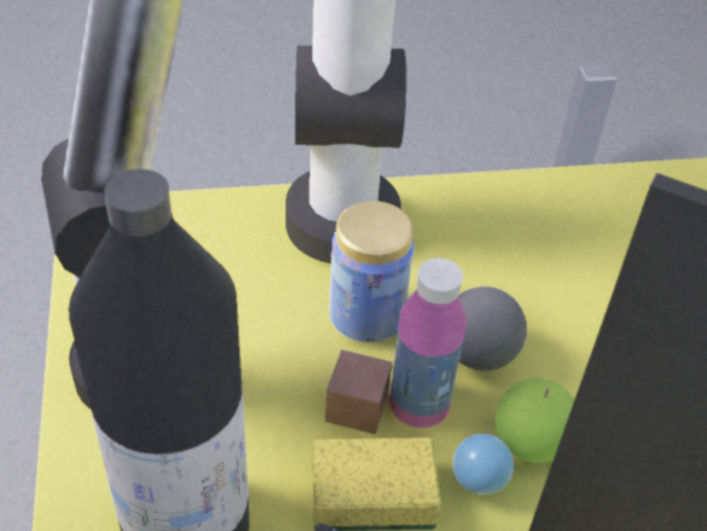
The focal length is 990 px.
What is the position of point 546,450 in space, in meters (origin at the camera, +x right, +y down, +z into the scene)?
(0.137, 0.131, 0.703)

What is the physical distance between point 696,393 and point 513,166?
1.89 m

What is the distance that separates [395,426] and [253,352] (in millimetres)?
132

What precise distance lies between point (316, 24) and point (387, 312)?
227 mm

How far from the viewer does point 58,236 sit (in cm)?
60.3

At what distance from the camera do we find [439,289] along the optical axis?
65.6cm

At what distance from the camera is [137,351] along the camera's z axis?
487mm

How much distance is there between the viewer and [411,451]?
698mm

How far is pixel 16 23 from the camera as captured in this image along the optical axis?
101.26 inches

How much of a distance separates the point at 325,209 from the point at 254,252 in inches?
3.02

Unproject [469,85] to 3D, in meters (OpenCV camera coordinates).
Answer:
(0.289, -0.449, 2.477)

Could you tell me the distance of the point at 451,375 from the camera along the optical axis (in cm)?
71.8

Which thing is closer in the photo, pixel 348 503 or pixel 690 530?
pixel 690 530

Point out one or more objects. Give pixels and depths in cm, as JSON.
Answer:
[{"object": "bottle", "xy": [163, 380], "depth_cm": 49.9}, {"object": "sponge", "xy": [375, 484], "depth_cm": 67.8}, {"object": "block", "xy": [358, 391], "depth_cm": 72.4}]

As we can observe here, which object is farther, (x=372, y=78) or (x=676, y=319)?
(x=372, y=78)

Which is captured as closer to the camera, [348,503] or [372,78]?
[348,503]

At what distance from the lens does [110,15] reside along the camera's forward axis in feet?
1.74

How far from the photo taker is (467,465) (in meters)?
0.69
